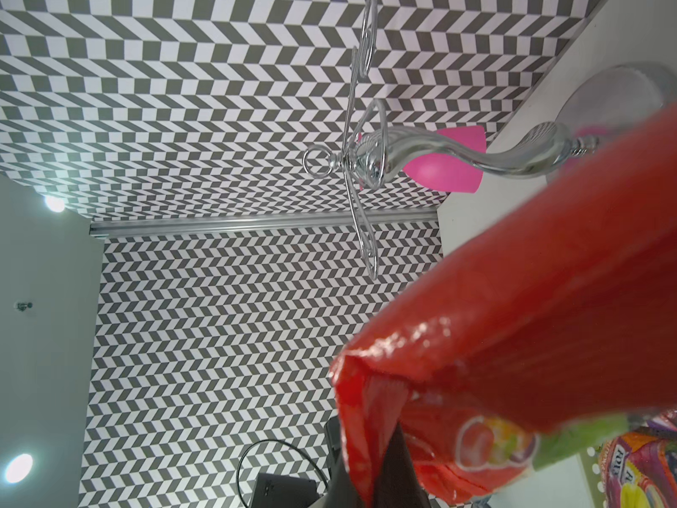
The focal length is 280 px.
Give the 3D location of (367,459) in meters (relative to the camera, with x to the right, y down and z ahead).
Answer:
(0.007, 0.047, 0.066)

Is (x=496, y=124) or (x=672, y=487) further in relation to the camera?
(x=496, y=124)

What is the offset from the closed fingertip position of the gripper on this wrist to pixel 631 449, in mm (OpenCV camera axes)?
(259, 111, 141)

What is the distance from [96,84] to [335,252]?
0.573 metres

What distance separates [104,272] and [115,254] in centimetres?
5.0

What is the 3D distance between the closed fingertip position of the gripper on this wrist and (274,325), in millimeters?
718

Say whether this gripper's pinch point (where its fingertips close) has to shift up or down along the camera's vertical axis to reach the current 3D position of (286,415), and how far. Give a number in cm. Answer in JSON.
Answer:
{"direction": "down", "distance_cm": 33.7}

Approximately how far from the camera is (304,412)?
0.731m

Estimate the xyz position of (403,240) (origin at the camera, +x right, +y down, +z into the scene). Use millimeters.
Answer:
(201, -35, 850)

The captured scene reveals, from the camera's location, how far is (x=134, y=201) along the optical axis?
0.700m

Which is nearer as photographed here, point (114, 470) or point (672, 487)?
point (672, 487)

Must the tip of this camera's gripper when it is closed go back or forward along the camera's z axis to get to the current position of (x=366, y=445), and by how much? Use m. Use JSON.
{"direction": "back", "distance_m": 0.024}

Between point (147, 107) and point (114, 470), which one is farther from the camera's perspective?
point (114, 470)

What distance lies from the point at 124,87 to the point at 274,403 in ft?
2.193

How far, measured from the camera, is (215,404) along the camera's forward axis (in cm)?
72.5

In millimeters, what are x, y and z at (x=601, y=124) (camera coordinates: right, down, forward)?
(273, -125, 284)

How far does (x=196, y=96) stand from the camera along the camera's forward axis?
422mm

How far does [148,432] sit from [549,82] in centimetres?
103.0

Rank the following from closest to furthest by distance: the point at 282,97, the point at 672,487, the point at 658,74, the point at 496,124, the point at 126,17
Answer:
the point at 672,487
the point at 658,74
the point at 126,17
the point at 282,97
the point at 496,124

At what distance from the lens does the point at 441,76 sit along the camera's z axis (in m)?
0.407

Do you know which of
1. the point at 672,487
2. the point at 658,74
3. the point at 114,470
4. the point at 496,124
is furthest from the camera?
the point at 114,470

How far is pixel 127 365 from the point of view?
738mm

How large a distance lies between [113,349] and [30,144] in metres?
0.467

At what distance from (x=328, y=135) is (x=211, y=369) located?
614mm

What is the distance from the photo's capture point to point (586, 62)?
12.87 inches

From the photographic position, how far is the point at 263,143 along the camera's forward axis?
0.532m

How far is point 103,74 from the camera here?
38.3cm
